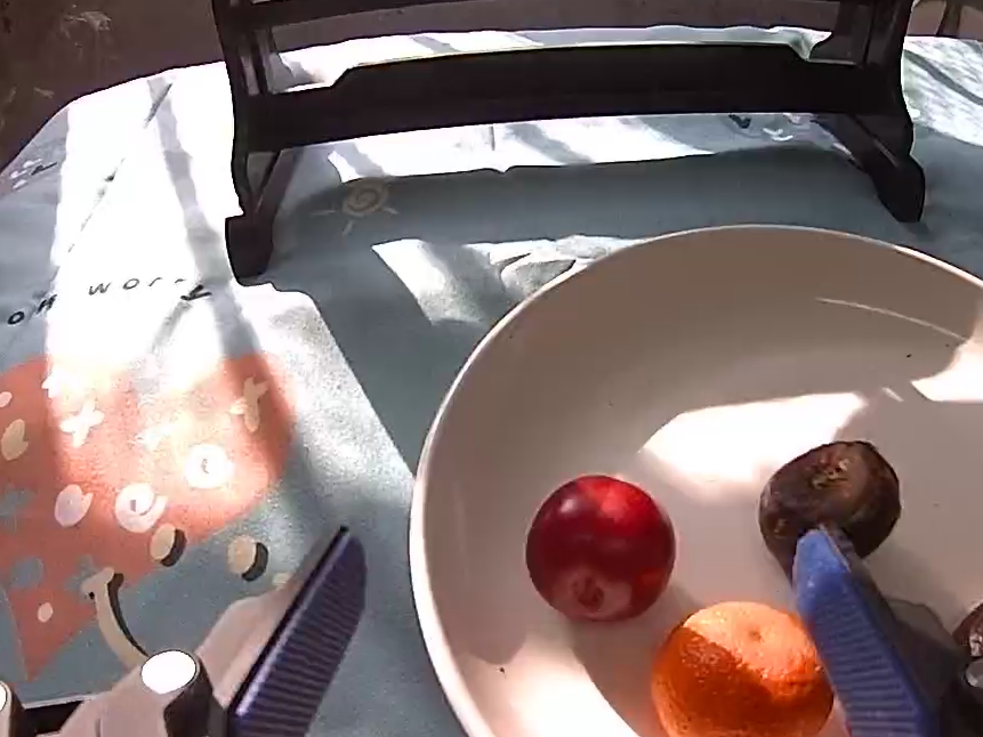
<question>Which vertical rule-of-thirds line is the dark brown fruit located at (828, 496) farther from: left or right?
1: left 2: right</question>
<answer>1</answer>
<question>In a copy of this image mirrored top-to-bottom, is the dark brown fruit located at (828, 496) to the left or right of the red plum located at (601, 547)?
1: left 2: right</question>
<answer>2</answer>
